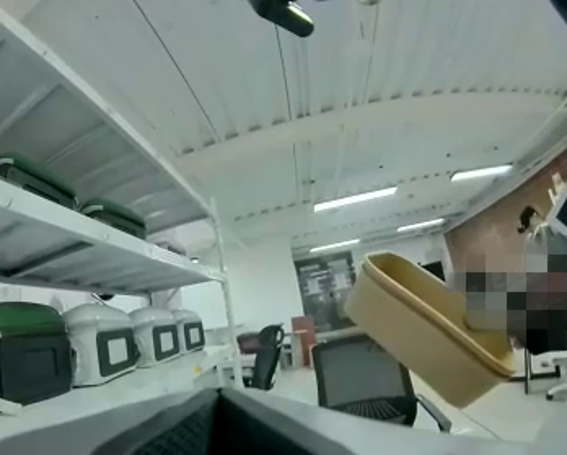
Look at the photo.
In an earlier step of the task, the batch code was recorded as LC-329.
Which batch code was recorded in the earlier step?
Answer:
Batch code LC-329
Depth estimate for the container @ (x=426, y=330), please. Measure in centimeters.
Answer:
17
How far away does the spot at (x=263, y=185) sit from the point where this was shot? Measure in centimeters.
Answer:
340
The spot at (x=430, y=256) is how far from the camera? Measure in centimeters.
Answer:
565
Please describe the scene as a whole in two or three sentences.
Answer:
The scene is an indoor workspace viewed at an upward tilt, with a white shelving unit on the left holding green-topped and white bins. On the right, a tan open container is held up near a partly pixelated area, and dark office chairs stand behind it. The ceiling is pale and fitted with elongated lights.
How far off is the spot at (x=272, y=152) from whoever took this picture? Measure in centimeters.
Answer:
277
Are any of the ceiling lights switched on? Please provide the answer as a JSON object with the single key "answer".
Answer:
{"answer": "yes"}
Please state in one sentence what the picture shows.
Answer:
The picture shows a tan, open container being held up on the right side of a room, with a white shelving unit holding several bins on the left.
